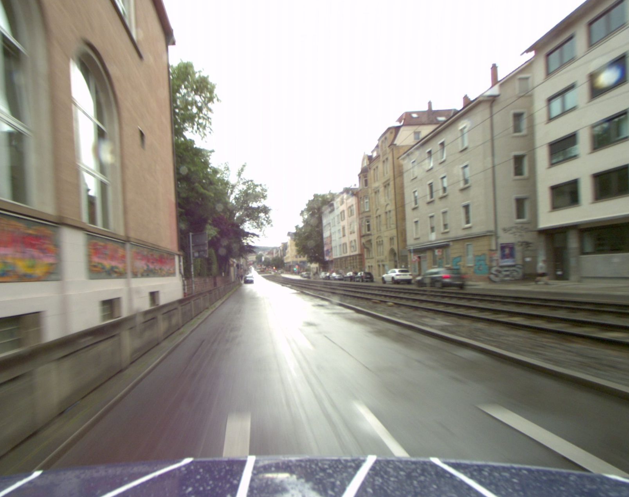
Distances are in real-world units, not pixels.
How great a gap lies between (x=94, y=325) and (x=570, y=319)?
1186 cm

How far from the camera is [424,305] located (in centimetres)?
1518

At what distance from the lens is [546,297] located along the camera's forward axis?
49.1 ft

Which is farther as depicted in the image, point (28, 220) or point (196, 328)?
point (196, 328)

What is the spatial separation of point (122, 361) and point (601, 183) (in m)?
34.0

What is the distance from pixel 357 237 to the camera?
65.9m

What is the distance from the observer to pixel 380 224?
179 ft

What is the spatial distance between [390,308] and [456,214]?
24.1m

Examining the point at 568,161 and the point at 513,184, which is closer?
the point at 568,161

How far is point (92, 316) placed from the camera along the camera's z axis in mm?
8074

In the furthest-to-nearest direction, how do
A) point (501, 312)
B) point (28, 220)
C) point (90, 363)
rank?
point (501, 312), point (28, 220), point (90, 363)

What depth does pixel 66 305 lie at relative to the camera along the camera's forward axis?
22.2 ft

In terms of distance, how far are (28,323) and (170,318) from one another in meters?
3.02

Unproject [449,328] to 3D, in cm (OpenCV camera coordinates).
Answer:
(308, 194, 911)

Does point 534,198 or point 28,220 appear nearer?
point 28,220

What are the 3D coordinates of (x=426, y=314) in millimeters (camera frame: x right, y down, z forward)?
(3518, 2208, 12475)

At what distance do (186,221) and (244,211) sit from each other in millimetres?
22996

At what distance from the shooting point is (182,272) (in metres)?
19.3

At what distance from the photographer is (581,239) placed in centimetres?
2599

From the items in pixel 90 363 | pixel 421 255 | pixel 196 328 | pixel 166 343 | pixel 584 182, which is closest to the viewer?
pixel 90 363

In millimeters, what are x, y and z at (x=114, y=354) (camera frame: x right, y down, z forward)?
(-2925, 1532, 4642)

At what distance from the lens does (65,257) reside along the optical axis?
23.0 ft

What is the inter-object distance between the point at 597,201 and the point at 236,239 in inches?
1308
